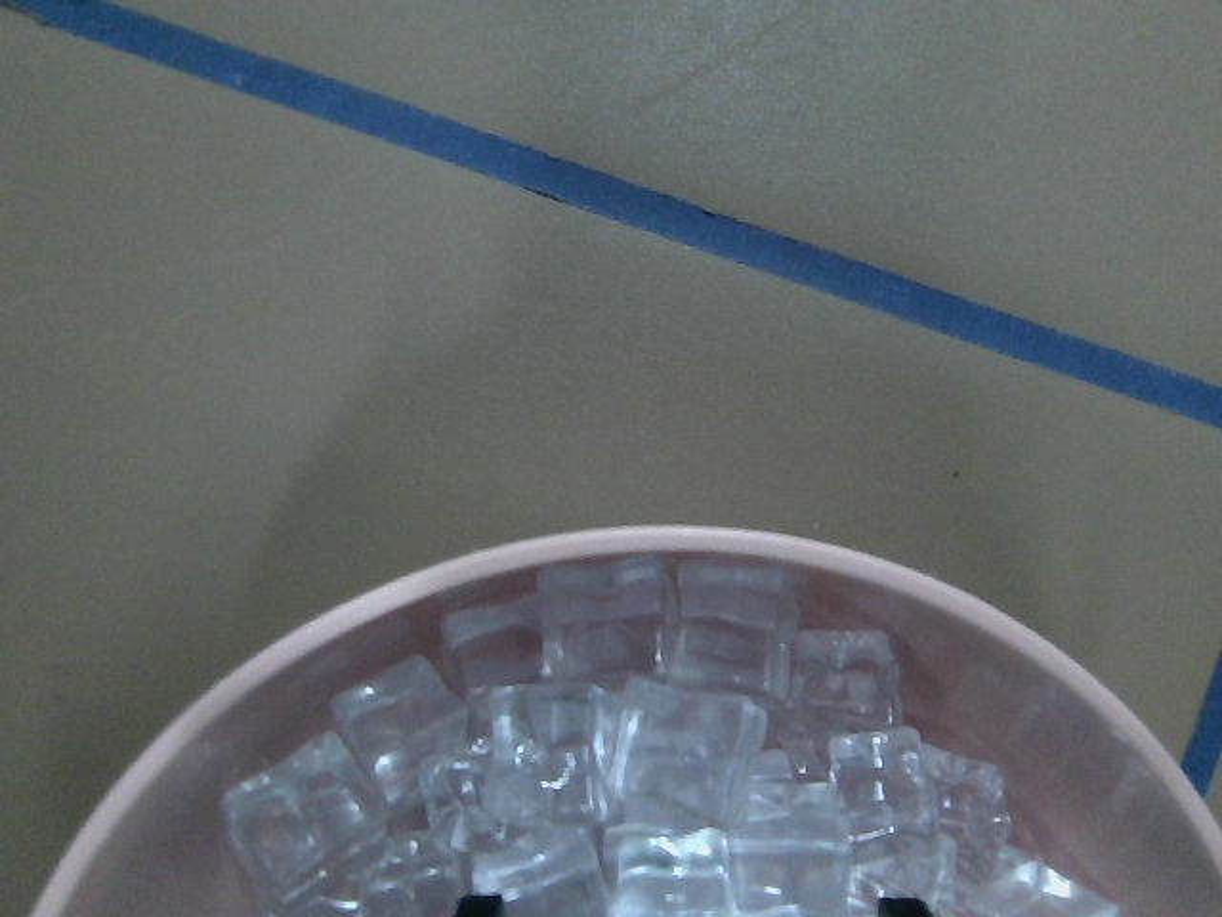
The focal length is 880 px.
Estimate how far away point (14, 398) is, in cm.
21.6
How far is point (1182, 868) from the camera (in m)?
0.142
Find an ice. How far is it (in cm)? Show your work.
Pixel: (401, 717)
Edges: (361, 762), (454, 695)
Size in pixels = √((454 - 361)² + (762 - 695)²) = 115 px
True size ≈ 2.4 cm
Depth = focal length · true size / size in pixels = 880 · 2.4 / 115 = 18.4 cm
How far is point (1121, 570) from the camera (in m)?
0.231
